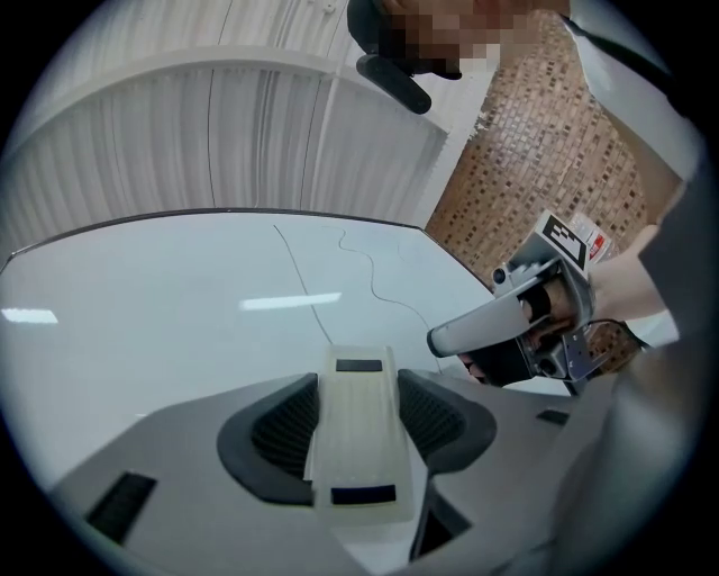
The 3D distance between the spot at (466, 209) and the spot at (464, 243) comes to 0.394 m.
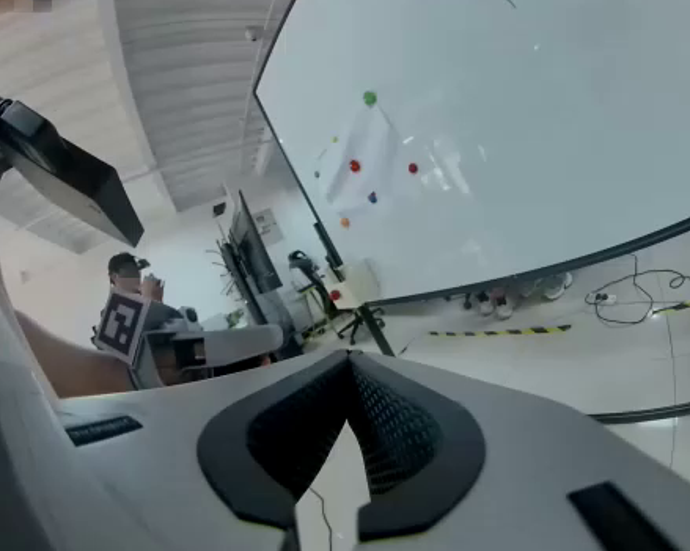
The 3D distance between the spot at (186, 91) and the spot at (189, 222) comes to 2.719 m.
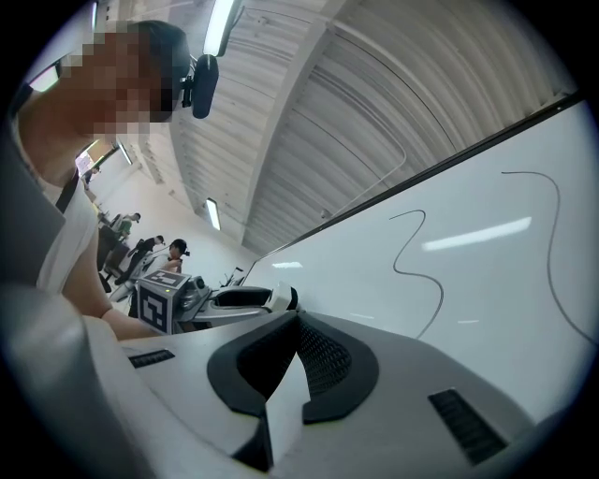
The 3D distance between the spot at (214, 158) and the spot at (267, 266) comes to 2.611 m.
